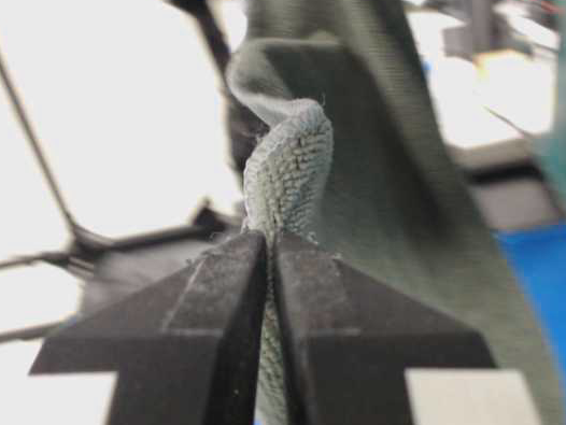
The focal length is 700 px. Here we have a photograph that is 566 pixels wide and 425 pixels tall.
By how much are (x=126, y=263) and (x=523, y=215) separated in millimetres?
540

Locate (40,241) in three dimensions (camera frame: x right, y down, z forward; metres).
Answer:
(-0.375, 0.045, 1.078)

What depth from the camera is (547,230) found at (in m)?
0.877

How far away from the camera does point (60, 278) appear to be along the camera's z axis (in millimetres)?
978

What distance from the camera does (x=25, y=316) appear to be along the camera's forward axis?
920 millimetres

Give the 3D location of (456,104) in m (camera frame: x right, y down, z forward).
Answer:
(0.302, -0.187, 1.220)

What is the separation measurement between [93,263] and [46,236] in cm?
12.9

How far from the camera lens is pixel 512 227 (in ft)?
2.927

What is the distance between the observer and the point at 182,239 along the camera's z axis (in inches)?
39.64

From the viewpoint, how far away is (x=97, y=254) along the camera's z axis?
100.6cm

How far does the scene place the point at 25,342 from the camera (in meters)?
0.869

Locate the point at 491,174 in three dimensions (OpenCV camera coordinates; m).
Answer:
(0.296, -0.054, 0.997)

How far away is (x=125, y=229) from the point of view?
1.072 meters

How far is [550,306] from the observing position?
2.527ft
